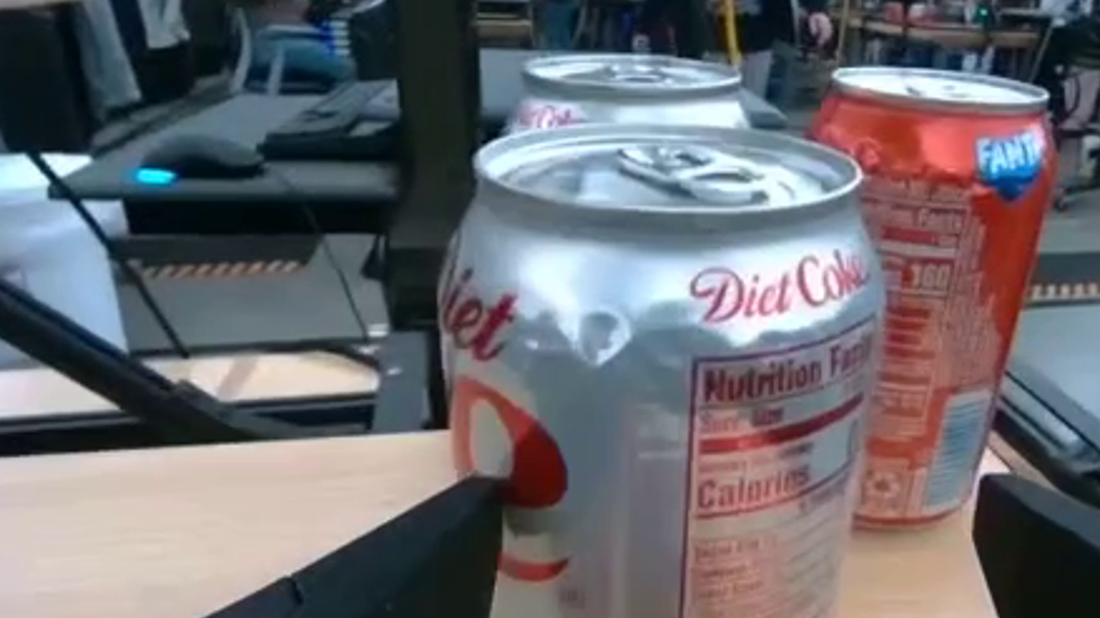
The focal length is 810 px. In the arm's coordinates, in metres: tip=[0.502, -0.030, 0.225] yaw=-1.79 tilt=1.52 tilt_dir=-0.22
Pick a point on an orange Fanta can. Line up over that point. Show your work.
Orange Fanta can: at (943, 285)
Going straight down, the gripper lands at: (750, 499)
Error right in the image ≈ 0.056 m
Error up in the image ≈ 0.095 m
Image right, in the arm's axes = (cos(yaw), sin(yaw)) = (cos(-1.79), sin(-1.79)) = (-0.217, -0.976)
Image up, in the arm's axes = (-sin(yaw), cos(yaw)) = (0.976, -0.217)
Move = error right × image right + error up × image up = 0.056 × (-0.217, -0.976) + 0.095 × (0.976, -0.217) = (0.081, -0.075) m
New position = tip + move = (0.502, -0.030) + (0.081, -0.075) = (0.583, -0.105) m
Length of the move = √(0.081² + (-0.075)²) = 0.110 m
Lined up to begin with (within 0.02 m)? 0.110 ≥ 0.02, so no
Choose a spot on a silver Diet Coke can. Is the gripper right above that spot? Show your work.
Silver Diet Coke can: at (679, 433)
Going straight down, the gripper lands at: (750, 499)
Error right in the image ≈ -0.010 m
Error up in the image ≈ -0.001 m
Image right, in the arm's axes = (cos(yaw), sin(yaw)) = (cos(-1.79), sin(-1.79)) = (-0.217, -0.976)
Image up, in the arm's axes = (-sin(yaw), cos(yaw)) = (0.976, -0.217)
Move = error right × image right + error up × image up = -0.010 × (-0.217, -0.976) + (-0.001) × (0.976, -0.217) = (0.001, 0.010) m
New position = tip + move = (0.502, -0.030) + (0.001, 0.010) = (0.503, -0.020) m
Length of the move = √(0.001² + 0.010²) = 0.010 m
Lined up (within 0.02 m)? 0.010 < 0.02, so yes
